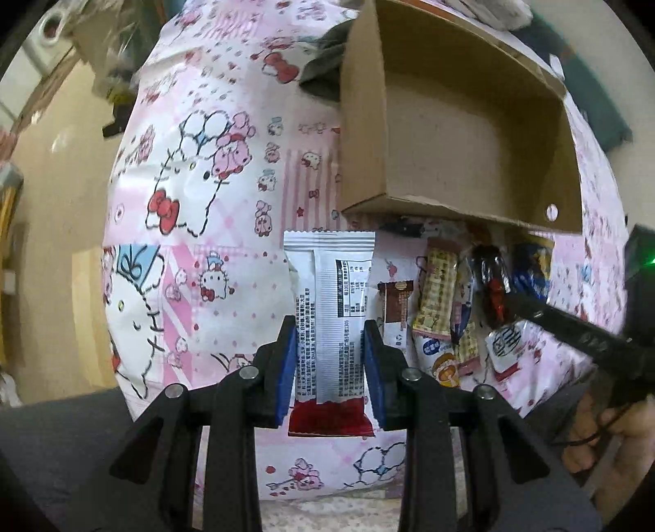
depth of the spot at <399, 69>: 21.2 cm.
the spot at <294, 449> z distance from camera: 16.7 cm.
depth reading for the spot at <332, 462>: 17.0 cm.
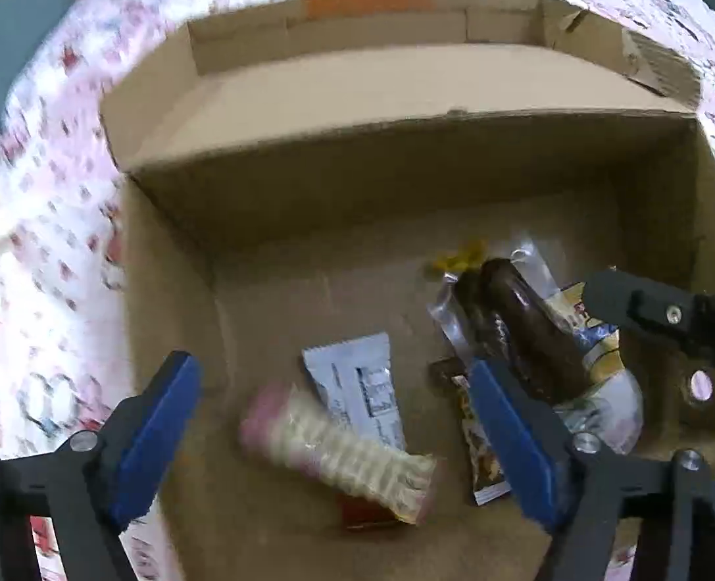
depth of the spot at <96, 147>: 30.6 cm.
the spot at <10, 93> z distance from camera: 30.7 cm.
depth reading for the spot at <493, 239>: 23.3 cm.
